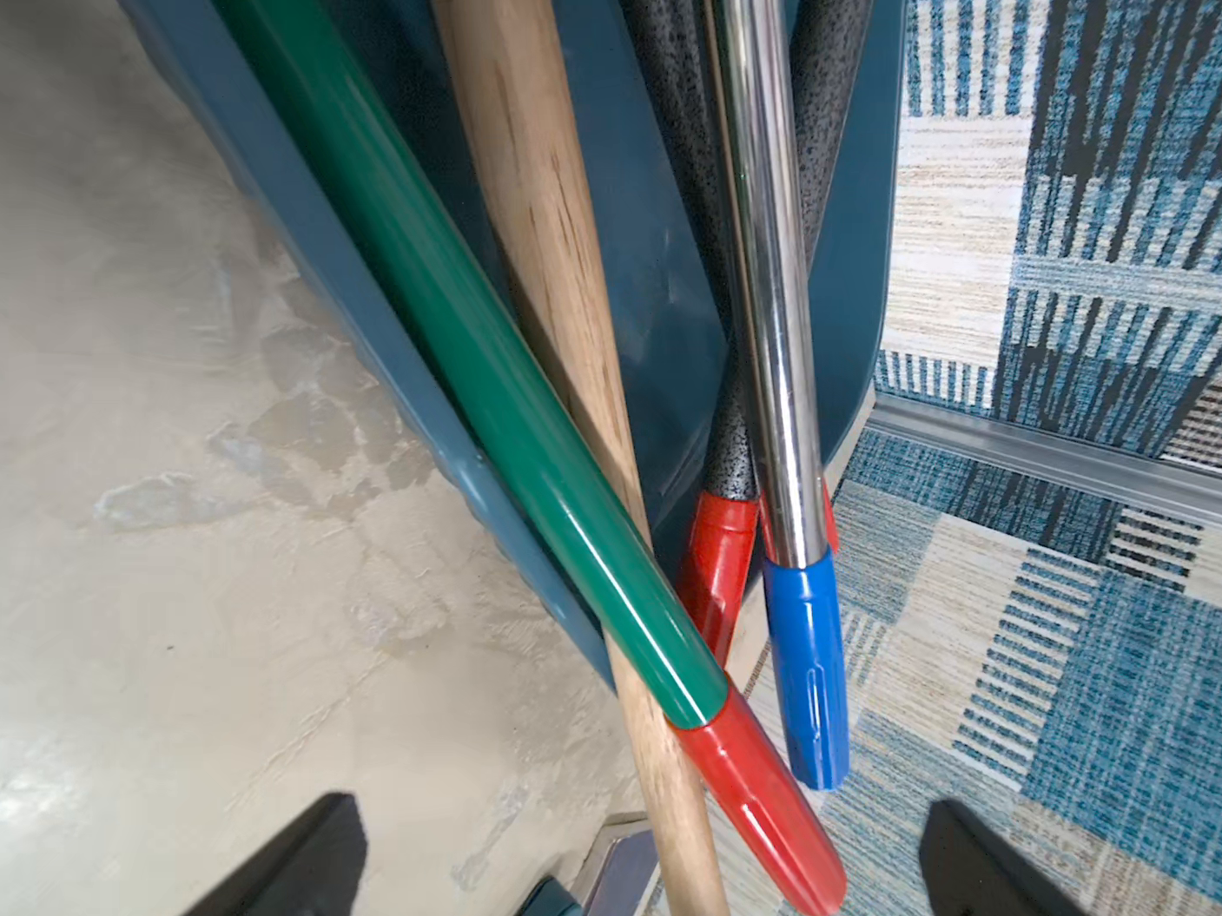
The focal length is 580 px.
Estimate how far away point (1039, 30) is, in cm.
30.4
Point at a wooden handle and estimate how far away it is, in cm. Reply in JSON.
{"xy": [498, 32], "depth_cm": 13.5}
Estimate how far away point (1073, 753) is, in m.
0.521
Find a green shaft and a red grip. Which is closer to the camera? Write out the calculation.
Green shaft: pixel (418, 257), depth ≈ 11.8 cm
Red grip: pixel (748, 778), depth ≈ 19.0 cm
Compare the depths: 11.8 < 19.0
Answer: green shaft
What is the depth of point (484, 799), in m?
0.295
